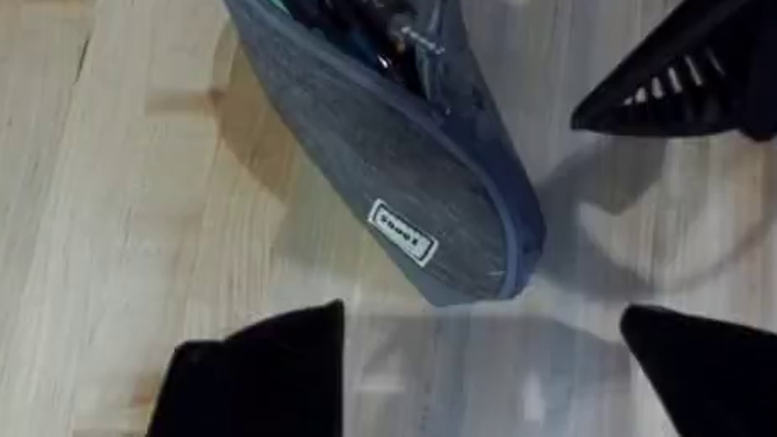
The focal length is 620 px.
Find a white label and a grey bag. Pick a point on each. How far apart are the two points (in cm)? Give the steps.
White label: pixel (390, 222), depth ≈ 30.1 cm
Grey bag: pixel (412, 153), depth ≈ 26.5 cm
Offset across the image ≈ 2.8 cm
Depth offset = 30.1 - 26.5 = 3.6 cm
Total distance = √(offset across the image² + depth offset²) = √(2.8² + 3.6²) = 4.6 cm
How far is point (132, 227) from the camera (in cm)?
34.9
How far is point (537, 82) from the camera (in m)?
0.353
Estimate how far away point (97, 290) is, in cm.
34.3
